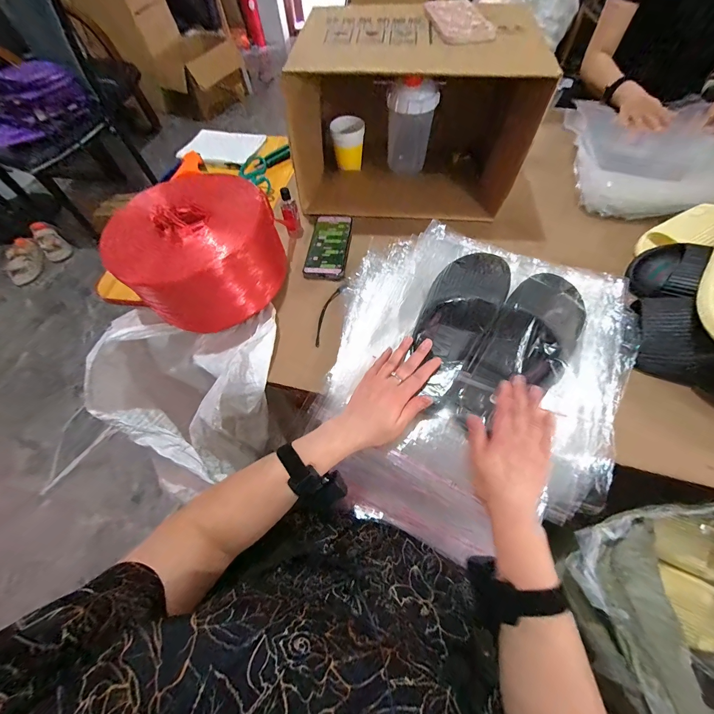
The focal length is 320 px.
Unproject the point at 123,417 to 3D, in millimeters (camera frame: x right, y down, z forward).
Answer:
(-422, 110, 575)

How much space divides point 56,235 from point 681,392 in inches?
86.42

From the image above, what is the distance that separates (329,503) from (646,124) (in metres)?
1.144

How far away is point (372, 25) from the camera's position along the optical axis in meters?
0.541

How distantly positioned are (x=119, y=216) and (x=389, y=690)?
0.669 meters

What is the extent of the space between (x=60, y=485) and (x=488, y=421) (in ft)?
4.976

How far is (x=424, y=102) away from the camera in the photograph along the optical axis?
0.596 m

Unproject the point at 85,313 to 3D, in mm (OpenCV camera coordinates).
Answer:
(-1148, -182, 1344)

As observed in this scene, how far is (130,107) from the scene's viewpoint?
6.288 ft

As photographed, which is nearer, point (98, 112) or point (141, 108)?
point (98, 112)

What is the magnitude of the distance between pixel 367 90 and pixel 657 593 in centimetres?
98.2

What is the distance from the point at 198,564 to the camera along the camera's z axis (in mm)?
333

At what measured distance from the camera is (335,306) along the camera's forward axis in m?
0.559

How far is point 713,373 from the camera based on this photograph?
444 mm

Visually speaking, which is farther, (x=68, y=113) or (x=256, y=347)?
(x=68, y=113)

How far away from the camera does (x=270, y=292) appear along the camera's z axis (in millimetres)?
560

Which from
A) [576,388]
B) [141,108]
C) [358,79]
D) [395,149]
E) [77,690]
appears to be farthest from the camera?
[141,108]

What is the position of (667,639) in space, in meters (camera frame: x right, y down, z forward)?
(0.410, 0.374, 0.420)

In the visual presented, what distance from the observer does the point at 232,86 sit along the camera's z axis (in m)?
2.187

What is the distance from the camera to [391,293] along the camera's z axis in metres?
0.524

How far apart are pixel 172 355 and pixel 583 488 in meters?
0.702

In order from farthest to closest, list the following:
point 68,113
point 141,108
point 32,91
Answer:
point 141,108 → point 68,113 → point 32,91
